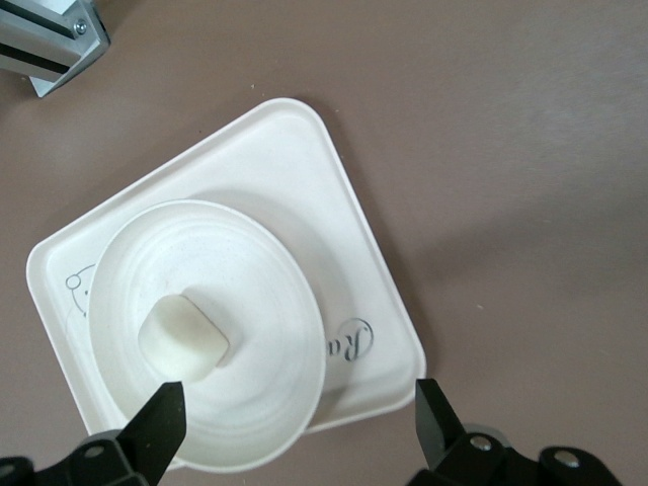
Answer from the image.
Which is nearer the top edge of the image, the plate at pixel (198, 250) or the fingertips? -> The plate at pixel (198, 250) is closer to the top edge than the fingertips.
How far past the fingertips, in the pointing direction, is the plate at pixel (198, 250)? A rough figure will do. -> About 14 centimetres.
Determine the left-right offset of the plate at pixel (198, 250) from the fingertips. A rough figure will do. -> About 8 centimetres to the left.
